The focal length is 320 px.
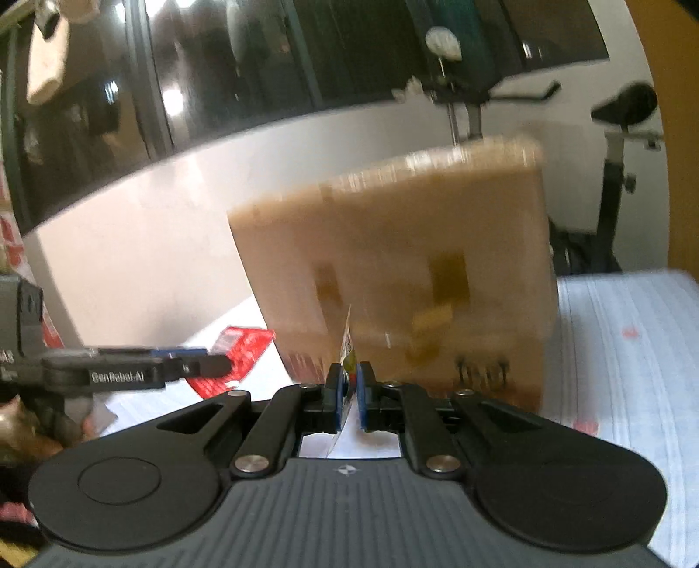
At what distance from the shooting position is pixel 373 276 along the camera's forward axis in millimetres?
266

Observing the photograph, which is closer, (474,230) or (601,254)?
(474,230)

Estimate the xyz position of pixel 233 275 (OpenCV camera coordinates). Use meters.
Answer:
(-0.436, -0.063, 1.216)

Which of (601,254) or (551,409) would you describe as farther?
(601,254)

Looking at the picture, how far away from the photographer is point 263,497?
47 mm

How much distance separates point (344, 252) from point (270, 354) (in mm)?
285

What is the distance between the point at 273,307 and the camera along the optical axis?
35.8cm

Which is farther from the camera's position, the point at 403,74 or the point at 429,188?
the point at 403,74

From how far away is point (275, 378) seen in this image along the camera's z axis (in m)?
0.428

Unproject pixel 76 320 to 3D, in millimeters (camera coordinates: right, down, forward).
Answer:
(-1089, 119, 979)

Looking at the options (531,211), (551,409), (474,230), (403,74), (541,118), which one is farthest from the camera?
(403,74)

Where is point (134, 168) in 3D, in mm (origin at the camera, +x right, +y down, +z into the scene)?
(-880, -512, 1078)

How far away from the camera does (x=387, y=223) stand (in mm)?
237

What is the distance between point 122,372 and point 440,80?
4.459ft

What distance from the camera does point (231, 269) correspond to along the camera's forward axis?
3.964 ft

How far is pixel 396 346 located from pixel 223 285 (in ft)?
3.509

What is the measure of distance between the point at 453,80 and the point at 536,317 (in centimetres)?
127.5

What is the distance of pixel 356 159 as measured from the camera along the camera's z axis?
1.304m

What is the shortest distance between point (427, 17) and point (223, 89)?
1.191 metres

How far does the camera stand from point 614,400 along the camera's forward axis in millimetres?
208

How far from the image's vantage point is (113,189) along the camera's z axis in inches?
38.02

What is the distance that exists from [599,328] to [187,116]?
1.506 metres

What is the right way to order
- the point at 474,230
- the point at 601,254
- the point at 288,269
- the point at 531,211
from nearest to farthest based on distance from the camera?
the point at 531,211 < the point at 474,230 < the point at 288,269 < the point at 601,254
